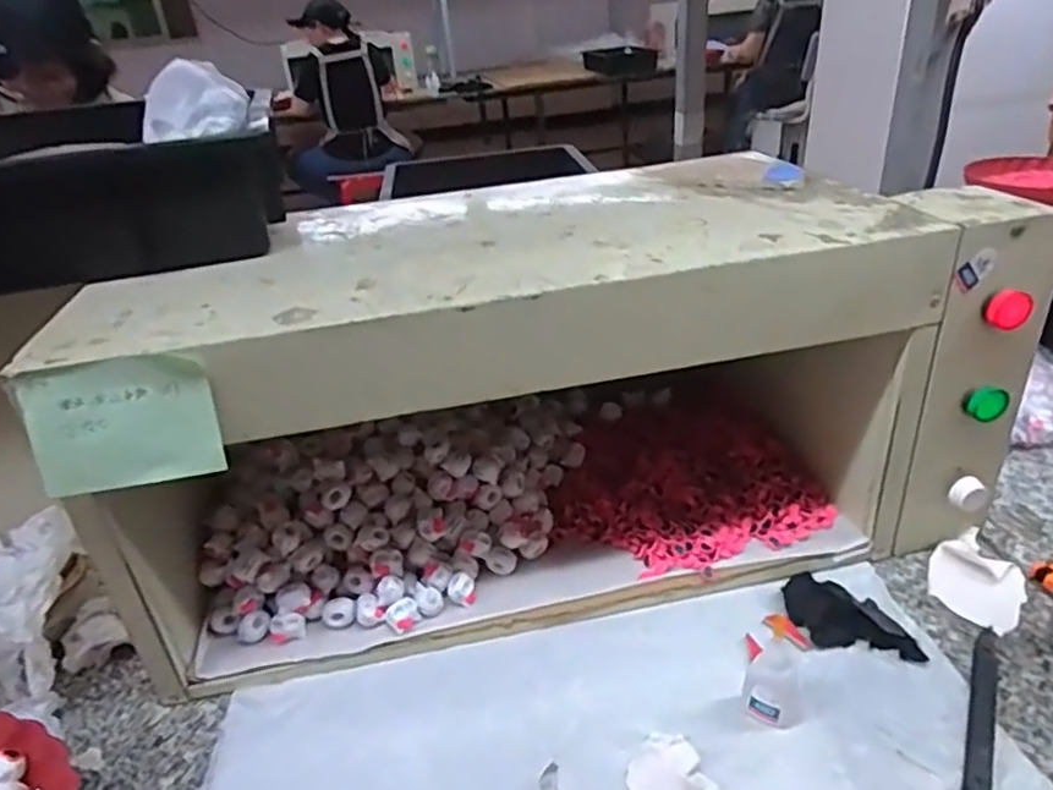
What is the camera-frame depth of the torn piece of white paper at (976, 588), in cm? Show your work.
Edges: (932, 552), (1019, 618)
Actual size across the view ≈ 8.5 cm
Size in the image = √((1019 - 932)² + (618 - 552)²) = 109 px
Focal length ≈ 710 px
Distance = focal length × actual size / size in the image = 710 × 8.5 / 109 = 55.4 cm
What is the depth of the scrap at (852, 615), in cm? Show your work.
Edges: (782, 594), (928, 660)
Actual size across the view ≈ 11.9 cm
Size in the image = √((928 - 782)² + (660 - 594)²) = 160 px
Distance = focal length × actual size / size in the image = 710 × 11.9 / 160 = 52.8 cm
